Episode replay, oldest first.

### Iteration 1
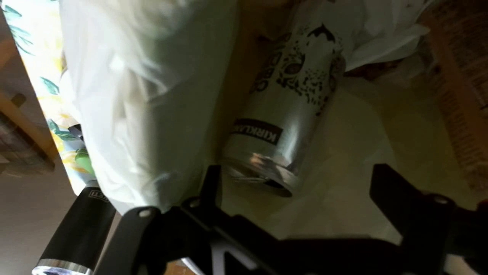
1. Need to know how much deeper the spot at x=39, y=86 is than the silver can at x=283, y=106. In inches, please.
8.6

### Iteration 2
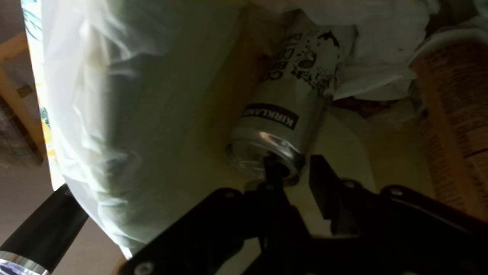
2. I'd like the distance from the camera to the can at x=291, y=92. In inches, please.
6.7
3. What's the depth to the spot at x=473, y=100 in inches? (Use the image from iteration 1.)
7.0
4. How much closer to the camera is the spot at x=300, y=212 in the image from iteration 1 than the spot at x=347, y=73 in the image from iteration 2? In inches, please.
1.5

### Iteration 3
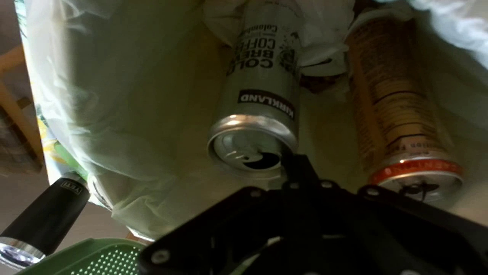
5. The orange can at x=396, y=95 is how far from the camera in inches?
7.7
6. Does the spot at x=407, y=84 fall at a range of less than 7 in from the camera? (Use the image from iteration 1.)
no
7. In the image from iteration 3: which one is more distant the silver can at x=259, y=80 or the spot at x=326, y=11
spot at x=326, y=11
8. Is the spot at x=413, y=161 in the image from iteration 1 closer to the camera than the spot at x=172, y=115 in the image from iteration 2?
no
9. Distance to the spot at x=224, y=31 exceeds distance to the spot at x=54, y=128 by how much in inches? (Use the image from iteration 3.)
5.0
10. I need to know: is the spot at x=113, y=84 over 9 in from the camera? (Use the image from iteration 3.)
no
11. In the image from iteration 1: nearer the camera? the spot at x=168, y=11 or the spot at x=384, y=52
spot at x=168, y=11
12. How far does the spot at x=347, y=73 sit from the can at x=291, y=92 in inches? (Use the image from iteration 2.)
3.1
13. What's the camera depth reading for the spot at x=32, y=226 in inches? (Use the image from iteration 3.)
19.3
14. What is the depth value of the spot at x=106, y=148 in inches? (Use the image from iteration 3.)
6.6
